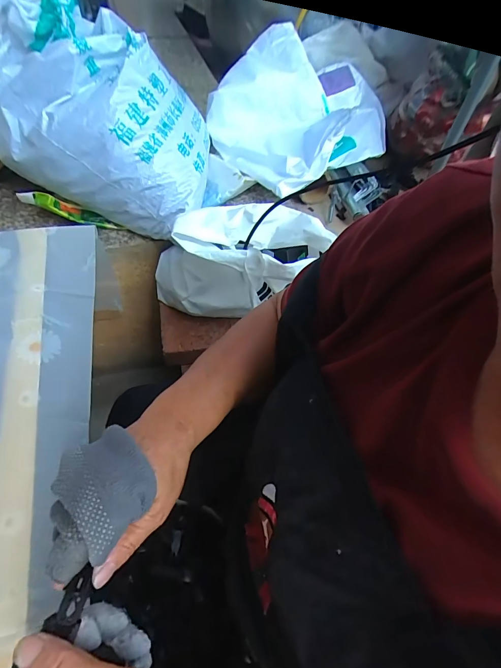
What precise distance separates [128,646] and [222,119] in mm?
872

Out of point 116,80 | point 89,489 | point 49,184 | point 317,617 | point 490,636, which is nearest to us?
point 490,636

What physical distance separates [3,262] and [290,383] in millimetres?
448

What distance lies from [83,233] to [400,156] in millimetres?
895

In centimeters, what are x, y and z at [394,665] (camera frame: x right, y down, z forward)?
(7.0, 16.0, 16.9)

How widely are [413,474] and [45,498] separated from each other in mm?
326

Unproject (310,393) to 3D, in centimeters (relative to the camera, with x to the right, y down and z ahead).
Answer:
(4.4, 4.4, 25.6)

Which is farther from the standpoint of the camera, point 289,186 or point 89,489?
point 289,186

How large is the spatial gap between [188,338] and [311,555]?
1.474 feet

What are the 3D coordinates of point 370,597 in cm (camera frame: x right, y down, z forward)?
(6.4, 14.0, 18.6)

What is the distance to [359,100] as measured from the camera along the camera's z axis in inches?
32.96

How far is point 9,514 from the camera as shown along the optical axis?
0.314 meters

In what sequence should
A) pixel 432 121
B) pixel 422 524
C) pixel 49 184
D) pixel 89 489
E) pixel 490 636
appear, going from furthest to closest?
pixel 432 121 → pixel 49 184 → pixel 89 489 → pixel 422 524 → pixel 490 636

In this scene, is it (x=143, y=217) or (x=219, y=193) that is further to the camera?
(x=219, y=193)

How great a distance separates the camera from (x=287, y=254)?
62.2cm

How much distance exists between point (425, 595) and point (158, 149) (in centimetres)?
64.5

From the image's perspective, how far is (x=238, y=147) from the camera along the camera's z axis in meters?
0.804

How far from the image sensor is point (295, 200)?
2.665 ft

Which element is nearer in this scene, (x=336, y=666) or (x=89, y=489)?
(x=336, y=666)

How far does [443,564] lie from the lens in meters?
0.164

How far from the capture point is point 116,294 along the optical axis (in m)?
0.685

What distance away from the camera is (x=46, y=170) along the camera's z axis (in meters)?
0.582

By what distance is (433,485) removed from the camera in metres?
0.179
